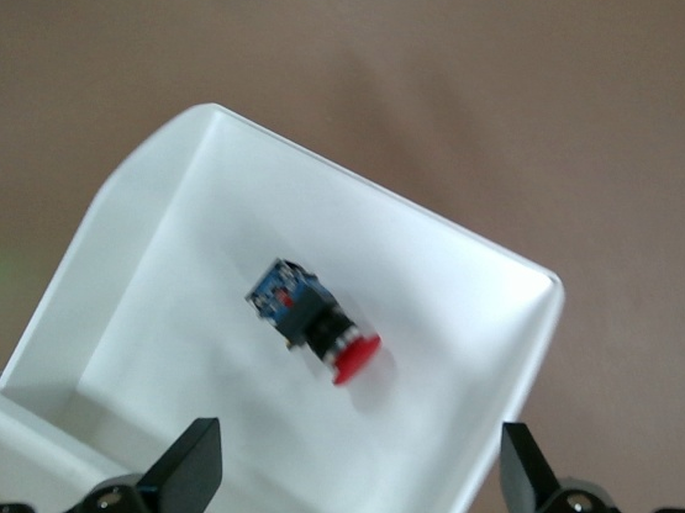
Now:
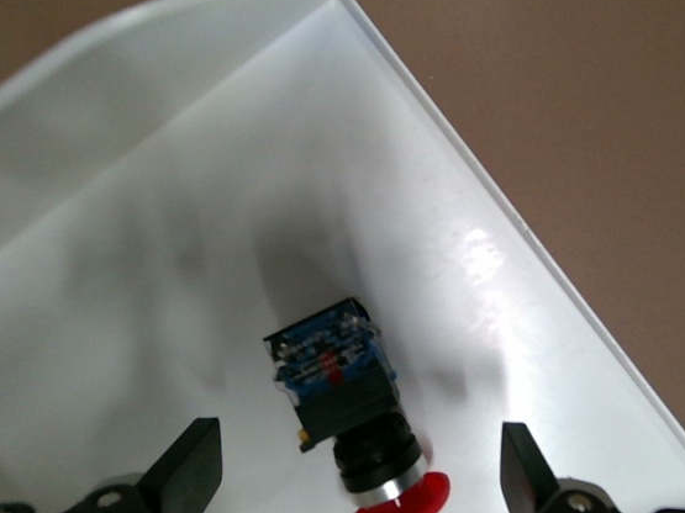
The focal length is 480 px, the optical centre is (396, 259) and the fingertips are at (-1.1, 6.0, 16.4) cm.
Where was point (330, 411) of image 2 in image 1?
[293, 320]
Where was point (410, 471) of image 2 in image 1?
[346, 331]
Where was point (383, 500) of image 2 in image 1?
[338, 350]
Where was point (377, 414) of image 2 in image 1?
[317, 311]
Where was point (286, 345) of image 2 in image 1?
[258, 298]
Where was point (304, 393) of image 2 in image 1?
[276, 318]
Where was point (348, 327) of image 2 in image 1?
[285, 274]
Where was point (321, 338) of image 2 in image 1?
[274, 286]
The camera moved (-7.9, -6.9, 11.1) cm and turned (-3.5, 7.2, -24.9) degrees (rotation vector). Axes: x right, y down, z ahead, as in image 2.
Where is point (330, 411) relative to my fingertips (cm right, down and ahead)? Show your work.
Match in image 1: (293, 320)
Lens distortion: small
With the camera's turn undone = (293, 320) rotated by (3.5, -7.2, 24.9) degrees = (219, 229)
Parallax in y = 229 - 411 = -182 px
Pixels from centre = 229 - 259 = -30 px
Depth = (focal length · move down - pixels from centre · move ahead) / parallax = (480 · (-6.9) - (-30) · 11.1) / (-182) = (-3312 - (-333)) / (-182) = -2979 / (-182) = 16.4 cm
Right of the camera = (x - centre x) · depth / focal length = (330 - 396) · 16.4 / 480 = -2.3 cm
Down from the camera = (y - centre y) · depth / focal length = (411 - 259) · 16.4 / 480 = 5.2 cm
Offset = (right, down, depth) - fingertips = (-2.3, 5.2, 16.4) - (-1.1, 6.0, 16.4) = (-1.2, -0.8, 0.0) cm
If I closed now, would that point be between the fingertips? yes
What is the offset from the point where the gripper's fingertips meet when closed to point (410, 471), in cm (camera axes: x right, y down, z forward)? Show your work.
Match in image 1: (346, 331)
Lens distortion: small
With the camera's turn undone = (346, 331) rotated by (3.5, -7.2, 24.9) degrees = (266, 262)
Parallax in y = 262 - 471 = -209 px
Pixels from centre = 262 - 259 = 3 px
Depth = (focal length · move down - pixels from centre · move ahead) / parallax = (480 · (-6.9) - 3 · 11.1) / (-209) = (-3312 - 33.3) / (-209) = -3345.3 / (-209) = 16.0 cm
Right of the camera = (x - centre x) · depth / focal length = (410 - 396) · 16.0 / 480 = 0.5 cm
Down from the camera = (y - centre y) · depth / focal length = (471 - 259) · 16.0 / 480 = 7.1 cm
Offset = (right, down, depth) - fingertips = (0.5, 7.1, 16.0) - (-1.1, 6.0, 16.4) = (1.6, 1.1, -0.4) cm
If I closed now, would that point be between the fingertips? maybe
